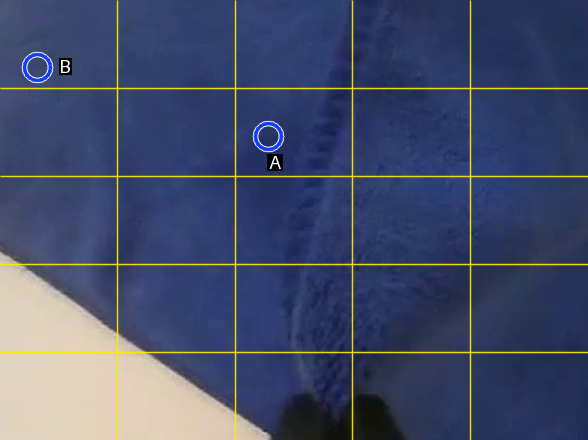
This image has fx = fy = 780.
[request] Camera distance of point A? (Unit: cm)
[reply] Approx. 36.8 centimetres.
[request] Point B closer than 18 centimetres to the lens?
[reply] No.
